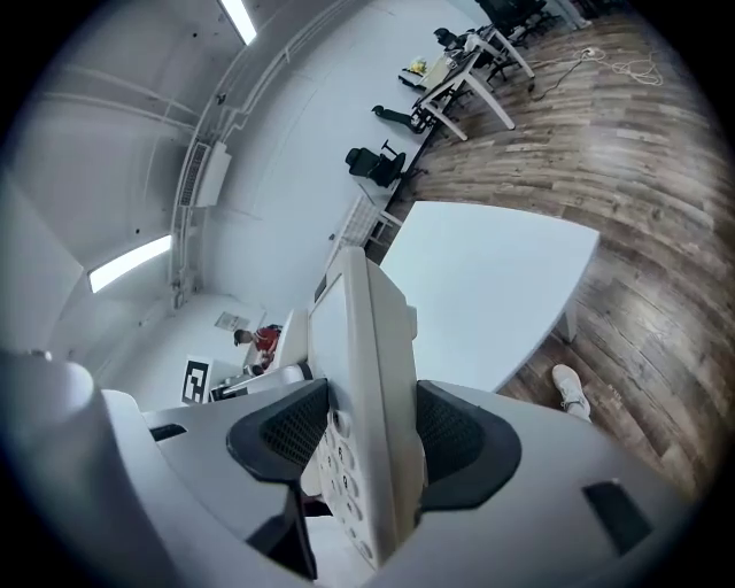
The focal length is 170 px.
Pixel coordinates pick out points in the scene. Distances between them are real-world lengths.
> Distance between the spot at pixel (346, 160) and the spot at pixel (338, 177) please
A rough figure will do. Write numbers in words.
Thirty-one centimetres
> How far is the spot at pixel (292, 155) away from the spot at pixel (300, 184)? A rough figure will do. Write numbers in words.
Fifty-one centimetres
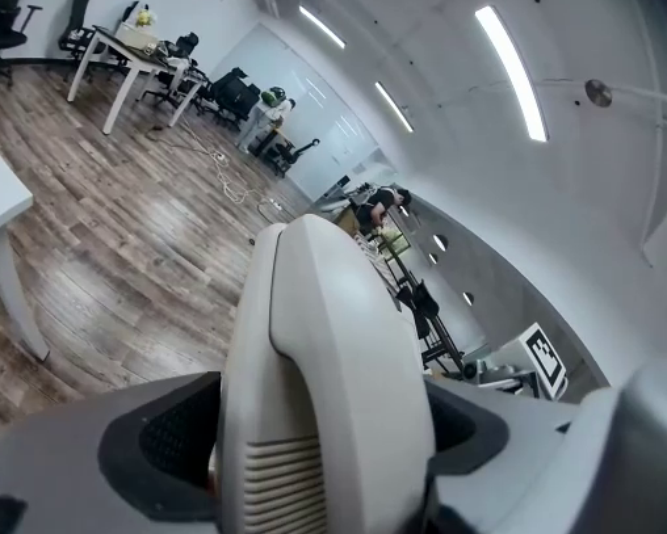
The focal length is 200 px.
> Distance between the spot at pixel (332, 118) and the spot at pixel (486, 201) please
A rough figure will do. Write numbers in words.
Three hundred ninety-seven centimetres
> How far is the spot at pixel (431, 190) away from the spot at pixel (422, 302)? A rough figure will do. Write numbers in words.
Three hundred thirty-eight centimetres
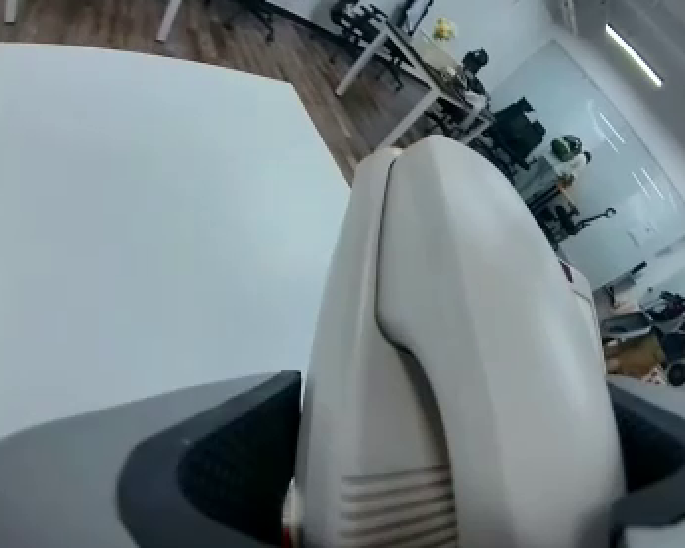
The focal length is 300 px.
> Distance between the spot at pixel (470, 58) and the spot at pixel (464, 4) please
A rough figure will do. Write numbers in words.
One hundred twenty-one centimetres
> How far is the spot at pixel (208, 117) away from the spot at pixel (295, 228)? A rough figure will do. Write numbers in words.
Twenty-one centimetres
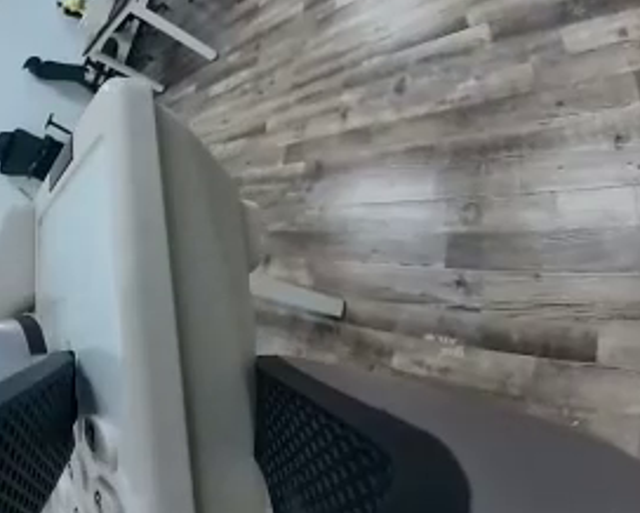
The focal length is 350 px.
> Distance between the spot at pixel (304, 149) and the spot at pixel (330, 241) please
A rough figure will do. Write numbers in words.
Forty-two centimetres
> How far is the spot at pixel (354, 69) away from the spot at pixel (144, 45)? A rough figure will do. Write numbers in words.
Three hundred thirteen centimetres
